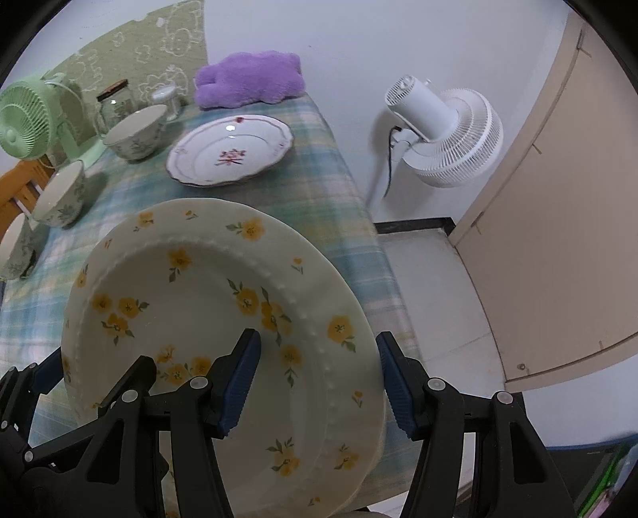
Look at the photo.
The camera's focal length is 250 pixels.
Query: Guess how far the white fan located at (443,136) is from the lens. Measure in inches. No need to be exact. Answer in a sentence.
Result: The white fan located at (443,136) sits about 17 in away.
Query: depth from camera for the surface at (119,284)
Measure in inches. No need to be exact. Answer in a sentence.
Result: The surface at (119,284) sits about 5 in away.
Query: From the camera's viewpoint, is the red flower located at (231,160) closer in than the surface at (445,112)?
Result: yes
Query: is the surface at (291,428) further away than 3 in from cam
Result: yes
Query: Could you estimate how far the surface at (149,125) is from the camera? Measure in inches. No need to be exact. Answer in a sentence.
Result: It's about 10 in away.
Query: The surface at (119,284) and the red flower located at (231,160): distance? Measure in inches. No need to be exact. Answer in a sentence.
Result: They're about 10 in apart.
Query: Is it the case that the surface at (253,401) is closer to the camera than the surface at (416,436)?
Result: no
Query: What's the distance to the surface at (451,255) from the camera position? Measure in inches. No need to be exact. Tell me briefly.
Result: Depth: 46 in.
